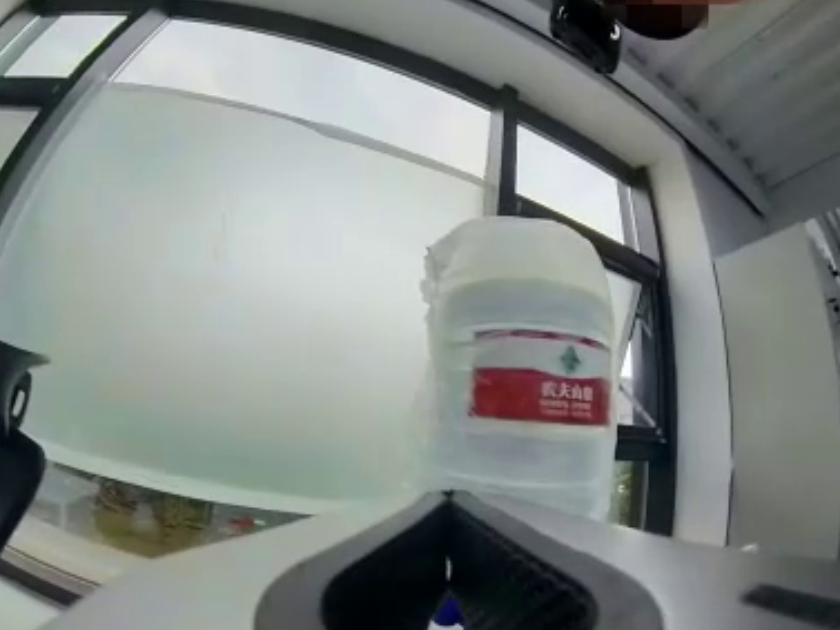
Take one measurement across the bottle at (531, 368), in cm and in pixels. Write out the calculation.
True size ~ 22.9 cm
Opposite edges: (428, 368), (616, 368)
Size in the image = 616 - 428 = 188 px
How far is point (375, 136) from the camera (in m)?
1.142
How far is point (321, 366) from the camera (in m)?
0.901
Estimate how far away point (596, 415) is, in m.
0.356
